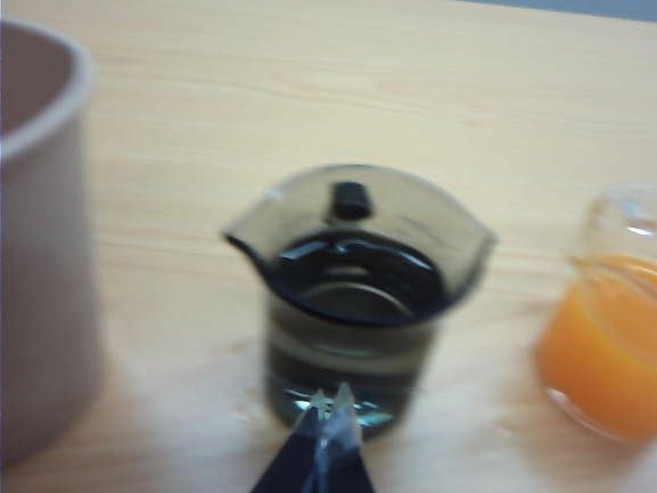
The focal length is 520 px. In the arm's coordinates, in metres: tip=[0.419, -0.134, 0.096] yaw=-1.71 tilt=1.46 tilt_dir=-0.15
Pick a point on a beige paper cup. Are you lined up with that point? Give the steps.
Beige paper cup: at (40, 243)
Going straight down, the gripper lands: below the image
Gap right in the image: about -0.059 m
Gap up in the image: about 0.025 m
Image right, in the arm's axes = (cos(yaw), sin(yaw)) = (cos(-1.71), sin(-1.71)) = (-0.139, -0.990)
Image up, in the arm's axes = (-sin(yaw), cos(yaw)) = (0.990, -0.139)
Move = gap right * image right + gap up * image up = -0.059 * (-0.139, -0.990) + 0.025 * (0.990, -0.139) = (0.033, 0.055) m
Goal = tip + move = (0.419, -0.134) + (0.033, 0.055) = (0.452, -0.079) m
Distance to move = sqrt(0.033^2 + 0.055^2) = 0.064 m
Lined up (within 0.02 m)? 0.064 >= 0.02, so no
